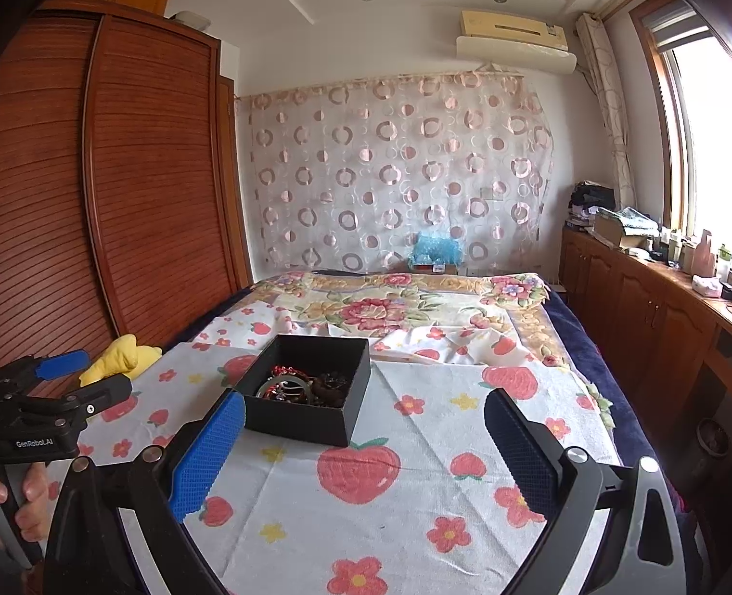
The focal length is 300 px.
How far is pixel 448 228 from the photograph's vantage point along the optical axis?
202.9 centimetres

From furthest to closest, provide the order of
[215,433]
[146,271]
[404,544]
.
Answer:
1. [146,271]
2. [404,544]
3. [215,433]

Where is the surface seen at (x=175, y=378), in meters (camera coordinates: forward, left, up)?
(0.387, 0.302, -0.125)

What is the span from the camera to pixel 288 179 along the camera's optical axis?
2.079 m

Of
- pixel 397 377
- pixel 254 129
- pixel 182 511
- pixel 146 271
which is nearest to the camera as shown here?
pixel 182 511

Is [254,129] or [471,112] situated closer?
[471,112]

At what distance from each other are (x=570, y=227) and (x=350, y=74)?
1.926m

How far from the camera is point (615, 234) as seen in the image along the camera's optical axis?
1154mm

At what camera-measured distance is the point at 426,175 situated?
1907mm

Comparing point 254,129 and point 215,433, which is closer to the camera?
point 215,433

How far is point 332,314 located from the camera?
3.932 ft

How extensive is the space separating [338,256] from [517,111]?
5.691 feet

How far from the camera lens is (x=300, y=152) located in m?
1.982

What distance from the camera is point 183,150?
0.954 m

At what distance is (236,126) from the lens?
1.968 metres

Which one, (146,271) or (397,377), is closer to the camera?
(397,377)

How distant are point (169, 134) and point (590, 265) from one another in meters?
2.284

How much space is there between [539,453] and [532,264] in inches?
87.63

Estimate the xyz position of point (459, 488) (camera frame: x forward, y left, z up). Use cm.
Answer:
(21.4, -8.4, -16.8)

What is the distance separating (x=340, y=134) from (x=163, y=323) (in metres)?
1.684

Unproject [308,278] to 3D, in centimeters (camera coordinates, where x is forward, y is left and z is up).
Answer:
(152.6, 29.8, 10.0)

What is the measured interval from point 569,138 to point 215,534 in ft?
8.204

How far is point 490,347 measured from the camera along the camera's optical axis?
0.798 metres
